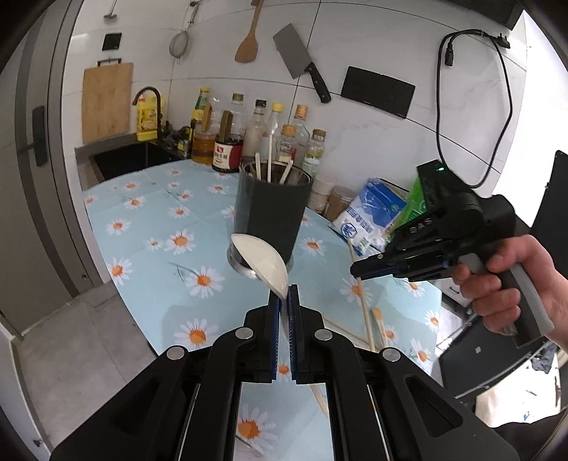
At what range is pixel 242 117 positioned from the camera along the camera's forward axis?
593 mm

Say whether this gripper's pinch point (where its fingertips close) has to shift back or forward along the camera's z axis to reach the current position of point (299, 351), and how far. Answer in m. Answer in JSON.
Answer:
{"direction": "back", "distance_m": 0.058}

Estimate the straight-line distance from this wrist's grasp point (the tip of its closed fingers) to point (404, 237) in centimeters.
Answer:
11.9

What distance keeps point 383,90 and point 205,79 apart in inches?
27.77

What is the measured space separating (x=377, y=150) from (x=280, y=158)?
9.46 inches

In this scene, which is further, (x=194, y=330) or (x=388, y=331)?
(x=388, y=331)

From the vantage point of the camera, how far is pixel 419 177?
0.646ft

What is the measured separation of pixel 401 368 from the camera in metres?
0.06

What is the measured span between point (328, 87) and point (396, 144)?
0.753 feet

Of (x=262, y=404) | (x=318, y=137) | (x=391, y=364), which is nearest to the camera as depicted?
(x=391, y=364)

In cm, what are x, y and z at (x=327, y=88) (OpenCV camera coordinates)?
(10.8, -38.8, 46.8)

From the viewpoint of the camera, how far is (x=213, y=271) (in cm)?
34.5

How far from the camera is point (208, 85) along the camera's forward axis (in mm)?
691

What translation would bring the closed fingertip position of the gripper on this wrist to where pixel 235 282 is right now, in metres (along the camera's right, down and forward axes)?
(-0.078, 0.037, 0.206)

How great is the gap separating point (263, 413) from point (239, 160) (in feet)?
2.15

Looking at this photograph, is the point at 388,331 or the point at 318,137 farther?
the point at 318,137

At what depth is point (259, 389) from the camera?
0.21 meters

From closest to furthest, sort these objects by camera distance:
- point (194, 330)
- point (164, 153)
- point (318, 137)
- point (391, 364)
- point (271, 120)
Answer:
point (391, 364)
point (194, 330)
point (318, 137)
point (271, 120)
point (164, 153)

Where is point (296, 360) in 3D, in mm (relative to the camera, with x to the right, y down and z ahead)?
(4, 44, 69)

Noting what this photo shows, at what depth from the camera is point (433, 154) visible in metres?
0.39

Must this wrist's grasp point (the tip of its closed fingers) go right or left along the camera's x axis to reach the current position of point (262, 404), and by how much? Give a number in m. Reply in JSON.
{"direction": "left", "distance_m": 0.026}

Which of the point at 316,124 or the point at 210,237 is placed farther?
the point at 316,124

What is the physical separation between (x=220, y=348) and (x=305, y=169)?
1.736 feet

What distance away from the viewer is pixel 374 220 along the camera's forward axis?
0.48 meters

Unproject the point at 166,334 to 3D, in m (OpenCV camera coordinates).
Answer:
(-0.155, 0.126, 0.234)

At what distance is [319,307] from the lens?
0.33 meters

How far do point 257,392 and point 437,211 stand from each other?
0.860ft
